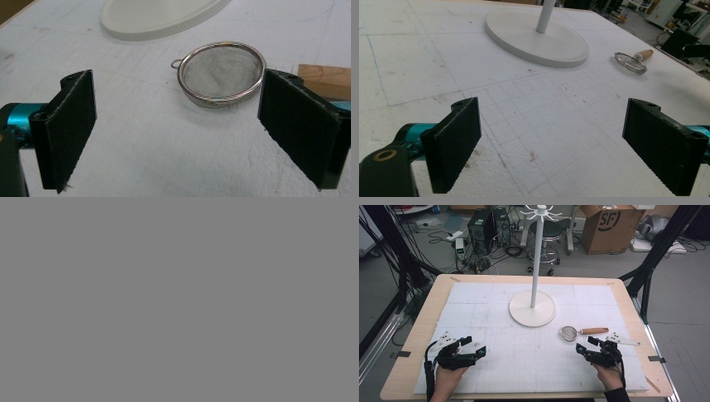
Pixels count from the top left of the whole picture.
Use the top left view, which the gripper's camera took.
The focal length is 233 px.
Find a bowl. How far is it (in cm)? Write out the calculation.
Position in the image: (221, 73)
Edge pixels: (183, 90), (261, 56)
Size in the image = sqrt((261 - 183)**2 + (90 - 56)**2) = 85 px
Actual size ~ 7.0 cm
Depth = focal length * actual size / size in the image = 233 * 7.0 / 85 = 19.2 cm
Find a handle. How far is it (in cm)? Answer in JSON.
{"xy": [338, 77], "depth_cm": 14.3}
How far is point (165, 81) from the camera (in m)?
0.22
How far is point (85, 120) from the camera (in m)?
0.09
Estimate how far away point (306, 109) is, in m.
0.07
